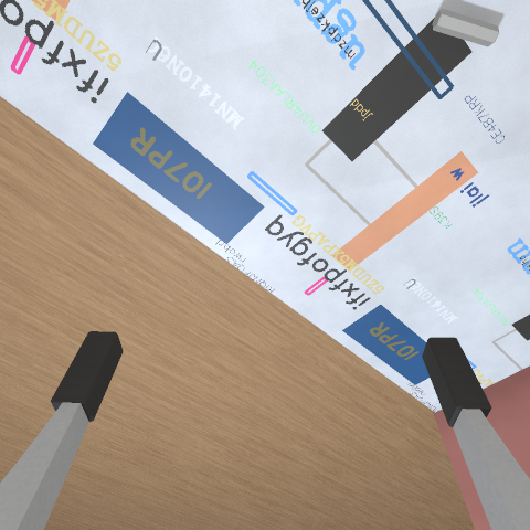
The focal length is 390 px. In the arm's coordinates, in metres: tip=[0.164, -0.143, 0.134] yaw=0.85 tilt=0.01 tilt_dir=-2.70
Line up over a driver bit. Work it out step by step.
Driver bit: pixel (465, 28)
Where the gripper would land: (278, 139)
Offset right in the picture ~ 0.096 m
Offset up in the picture ~ 0.060 m
Picture right, in the arm's axes = (cos(yaw), sin(yaw)) = (cos(0.85), sin(0.85)) = (0.660, 0.751)
Picture up, in the arm's axes = (-sin(yaw), cos(yaw)) = (-0.751, 0.660)
Move = offset right * picture right + offset up * picture up = 0.096 * (0.660, 0.751) + 0.060 * (-0.751, 0.660) = (0.018, 0.112) m
Goal = tip + move = (0.164, -0.143) + (0.018, 0.112) = (0.182, -0.031) m
Distance to move = sqrt(0.018**2 + 0.112**2) = 0.113 m
Lined up before the move (within 0.02 m)? 0.113 >= 0.02, so no
